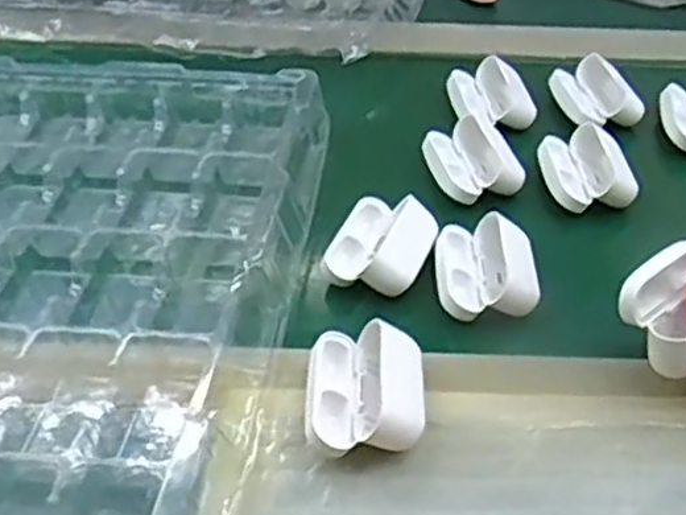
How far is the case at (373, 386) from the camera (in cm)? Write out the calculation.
Edge pixels: (379, 319), (379, 450)
Real size ≈ 6.1 cm
Size in the image = 450 − 319 = 131 px
Focal length ≈ 850 px
Depth = focal length × real size / size in the image = 850 × 6.1 / 131 = 39.6 cm
